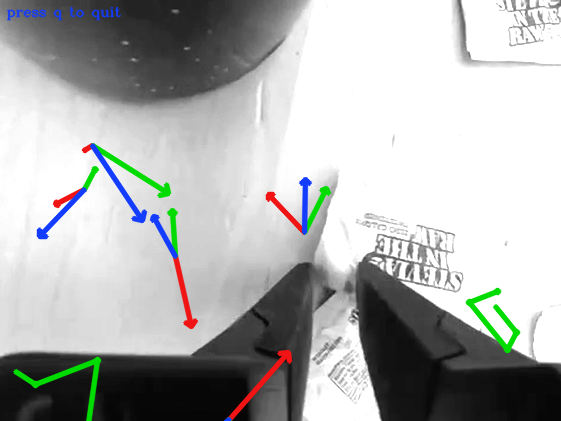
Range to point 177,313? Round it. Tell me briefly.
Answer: The depth is 10 cm.
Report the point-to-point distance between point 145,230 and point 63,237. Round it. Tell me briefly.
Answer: Straight line: 2 cm.
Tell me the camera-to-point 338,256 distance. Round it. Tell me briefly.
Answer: I'd say 11 cm.
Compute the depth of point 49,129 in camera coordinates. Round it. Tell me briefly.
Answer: About 9 cm from the camera.
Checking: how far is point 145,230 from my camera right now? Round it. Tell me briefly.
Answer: Around 10 cm.
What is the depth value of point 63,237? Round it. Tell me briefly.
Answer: I'd say 9 cm.
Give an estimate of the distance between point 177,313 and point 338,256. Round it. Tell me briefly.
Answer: Somewhere around 5 cm.
